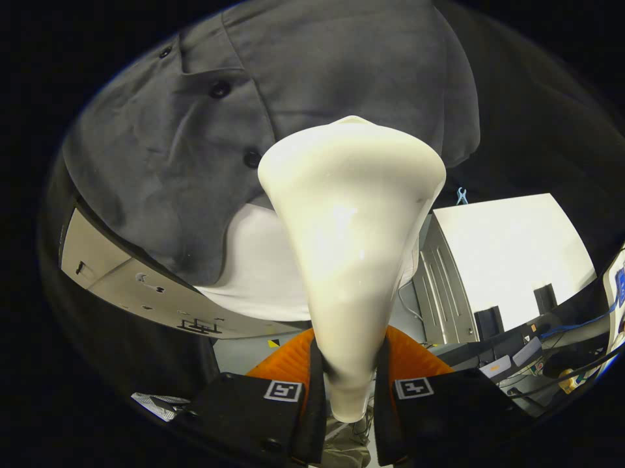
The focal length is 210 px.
Operator: Estimate how far from the lens pixel column 214, row 243 is. Answer in cm.
Robot: 22.9 centimetres
Operator: Could you estimate how far pixel column 216, row 204 is from the camera in cm?
Robot: 19.1 centimetres
Operator: Can you measure pixel column 228, row 359 to pixel column 214, row 243 in cm?
Robot: 146.2 centimetres
